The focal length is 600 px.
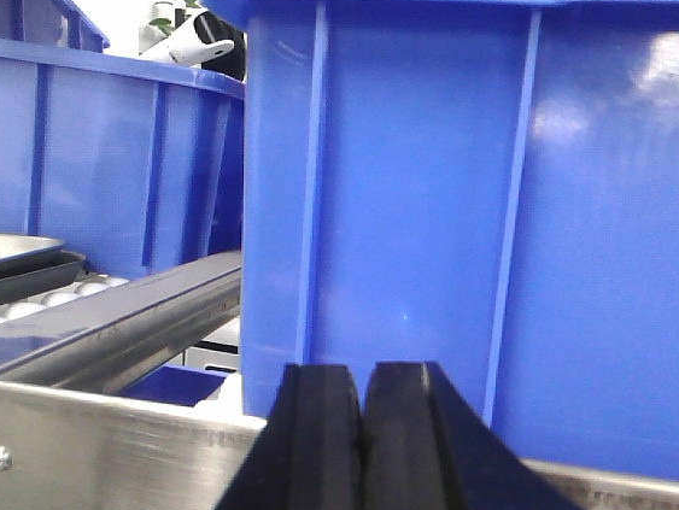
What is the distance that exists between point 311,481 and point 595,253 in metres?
0.149

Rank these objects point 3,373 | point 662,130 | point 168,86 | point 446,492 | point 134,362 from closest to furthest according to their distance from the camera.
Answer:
point 446,492 → point 662,130 → point 3,373 → point 134,362 → point 168,86

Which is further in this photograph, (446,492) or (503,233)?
(503,233)

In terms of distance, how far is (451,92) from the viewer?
7.65 inches

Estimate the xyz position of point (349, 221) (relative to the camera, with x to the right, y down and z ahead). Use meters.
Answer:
(0.004, -0.012, 0.212)

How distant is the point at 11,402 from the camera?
0.729ft

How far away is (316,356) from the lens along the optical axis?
22.4 cm

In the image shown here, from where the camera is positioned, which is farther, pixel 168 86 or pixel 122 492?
pixel 168 86

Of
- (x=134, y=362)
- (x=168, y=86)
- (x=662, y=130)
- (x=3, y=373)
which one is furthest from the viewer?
(x=168, y=86)

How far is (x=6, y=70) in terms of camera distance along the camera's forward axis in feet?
1.569

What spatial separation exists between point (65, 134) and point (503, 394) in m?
0.420

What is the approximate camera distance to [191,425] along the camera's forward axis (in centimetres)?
21.6

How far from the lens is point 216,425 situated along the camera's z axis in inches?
8.56

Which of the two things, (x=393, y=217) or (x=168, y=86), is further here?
(x=168, y=86)

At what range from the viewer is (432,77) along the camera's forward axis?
0.639 ft

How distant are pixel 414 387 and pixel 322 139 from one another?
119 mm

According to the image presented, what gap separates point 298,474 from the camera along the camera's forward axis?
0.081 metres

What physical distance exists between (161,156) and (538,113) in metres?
0.386

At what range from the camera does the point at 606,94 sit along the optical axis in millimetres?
183

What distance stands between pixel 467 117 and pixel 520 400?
0.102 meters

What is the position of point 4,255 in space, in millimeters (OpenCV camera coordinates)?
(-265, 0, 483)

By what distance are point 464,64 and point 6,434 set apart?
209 mm

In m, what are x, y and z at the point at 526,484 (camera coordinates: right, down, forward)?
(0.023, 0.028, 0.075)
